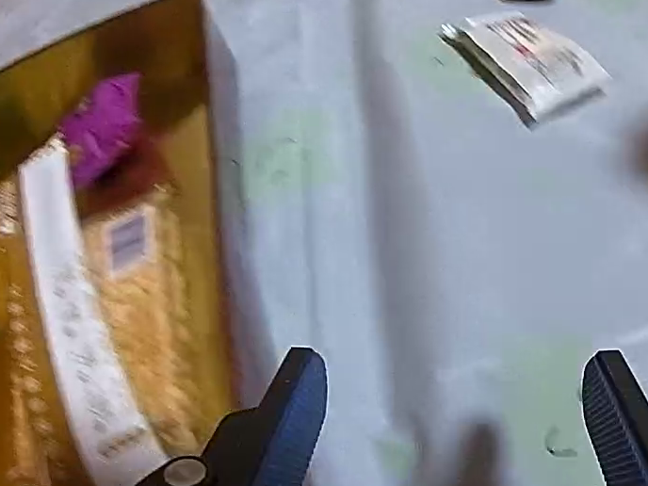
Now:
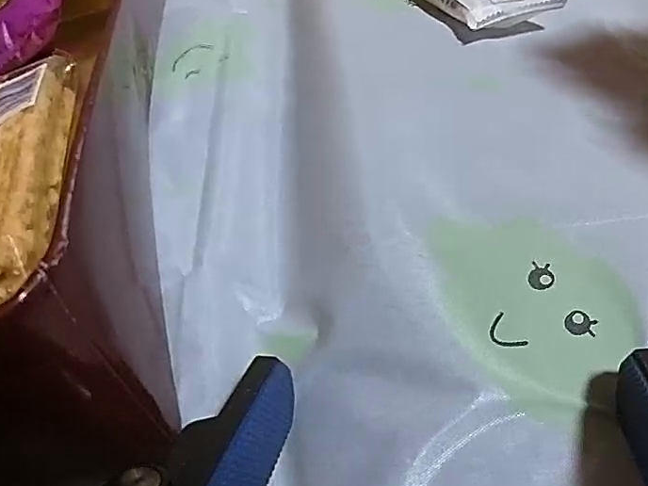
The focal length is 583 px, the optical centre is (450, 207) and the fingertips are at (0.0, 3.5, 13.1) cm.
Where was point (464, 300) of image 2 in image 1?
[527, 415]
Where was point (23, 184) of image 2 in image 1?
[163, 343]
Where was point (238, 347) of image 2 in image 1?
[360, 462]
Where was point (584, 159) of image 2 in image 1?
[636, 266]
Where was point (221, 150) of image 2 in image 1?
[319, 269]
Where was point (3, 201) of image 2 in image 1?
[151, 364]
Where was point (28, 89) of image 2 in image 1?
[139, 236]
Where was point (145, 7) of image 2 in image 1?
[224, 105]
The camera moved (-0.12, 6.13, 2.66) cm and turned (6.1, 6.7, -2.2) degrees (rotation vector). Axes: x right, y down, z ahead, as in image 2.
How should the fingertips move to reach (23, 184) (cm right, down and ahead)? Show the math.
In image 1: (163, 343)
Lens distortion: too large to triangulate
Depth: about 11.7 cm
Right of the camera: about -10.7 cm
Down from the camera: about -0.6 cm
From the fingertips = (right, down, depth) - fingertips = (-10.7, -0.6, 11.7) - (0.0, 3.5, 13.1) = (-10.7, -4.1, -1.4) cm
Between the fingers? no
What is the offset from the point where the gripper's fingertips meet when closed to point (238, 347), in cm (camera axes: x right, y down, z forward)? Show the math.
In image 1: (360, 462)
Lens distortion: too large to triangulate
Depth: about 12.5 cm
Right of the camera: about -4.9 cm
Down from the camera: about 3.2 cm
From the fingertips = (right, down, depth) - fingertips = (-4.9, 3.2, 12.5) - (0.0, 3.5, 13.1) = (-4.9, -0.3, -0.6) cm
Between the fingers? maybe
